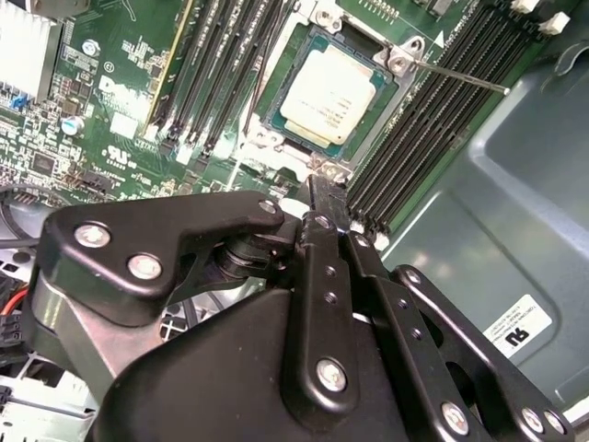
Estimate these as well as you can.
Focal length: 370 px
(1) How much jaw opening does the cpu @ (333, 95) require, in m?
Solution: 0.043m, roughly.
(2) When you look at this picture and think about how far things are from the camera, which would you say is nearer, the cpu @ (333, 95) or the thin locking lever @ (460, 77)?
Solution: The thin locking lever is the nearer one.
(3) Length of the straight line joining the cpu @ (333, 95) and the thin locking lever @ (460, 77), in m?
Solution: Roughly 0.065m.
